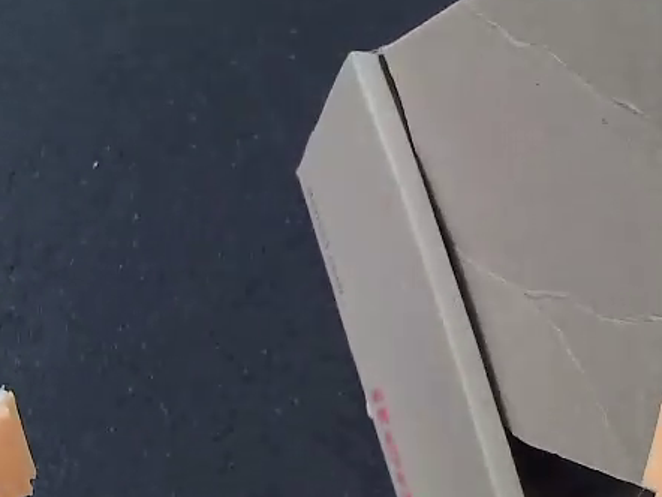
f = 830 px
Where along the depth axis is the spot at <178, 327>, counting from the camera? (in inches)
9.6
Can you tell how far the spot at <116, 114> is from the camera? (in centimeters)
25.8
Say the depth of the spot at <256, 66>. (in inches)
10.7
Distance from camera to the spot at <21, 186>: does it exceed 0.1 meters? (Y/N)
Y
